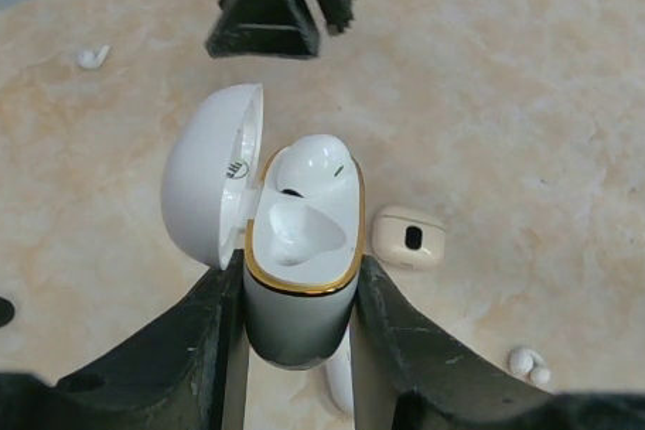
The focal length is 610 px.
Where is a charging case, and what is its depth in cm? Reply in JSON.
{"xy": [231, 211], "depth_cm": 11.6}
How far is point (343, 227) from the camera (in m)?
0.118
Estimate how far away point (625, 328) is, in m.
0.453
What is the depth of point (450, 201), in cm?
48.7
